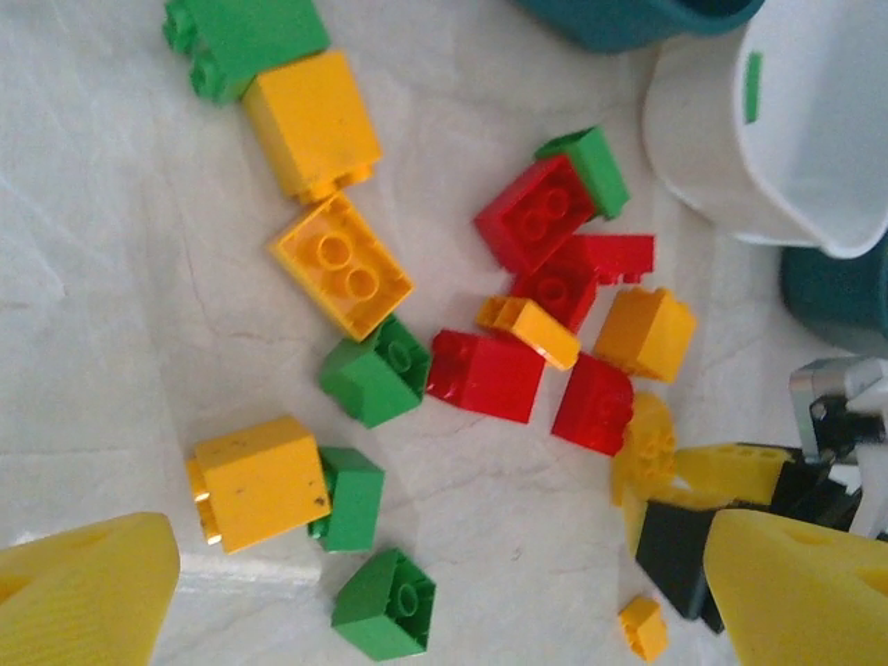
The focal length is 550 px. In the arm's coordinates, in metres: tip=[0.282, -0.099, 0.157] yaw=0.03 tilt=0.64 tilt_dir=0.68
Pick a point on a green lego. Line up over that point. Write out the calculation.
Green lego: pixel (382, 601)
Spot straight below the gripper: (254, 399)
Gap right in the image ≈ 0.042 m
Gap up in the image ≈ -0.084 m
Image right, in the arm's axes = (cos(yaw), sin(yaw)) = (cos(0.03), sin(0.03)) = (1.000, 0.030)
Image up, in the arm's axes = (-sin(yaw), cos(yaw)) = (-0.030, 1.000)
Move = gap right × image right + gap up × image up = 0.042 × (1.000, 0.030) + (-0.084) × (-0.030, 1.000) = (0.045, -0.083) m
Target = tip + move = (0.282, -0.099) + (0.045, -0.083) = (0.327, -0.182) m
Length of the move = √(0.045² + (-0.083)²) = 0.094 m
Already lined up (within 0.02 m)? 0.094 ≥ 0.02, so no
